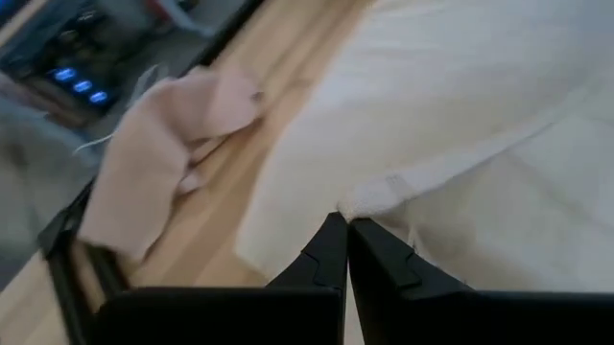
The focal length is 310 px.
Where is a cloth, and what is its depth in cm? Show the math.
Pixel: (197, 106)
Endpoints: (89, 242), (226, 70)
Apparent size = sqrt((226 - 89)**2 + (242 - 70)**2) = 220 px
Real size ~ 28.0 cm
Depth = focal length * real size / apparent size = 310 * 28.0 / 220 = 39.5 cm
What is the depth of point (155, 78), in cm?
240.4
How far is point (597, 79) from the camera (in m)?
0.237
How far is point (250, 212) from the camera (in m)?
0.331
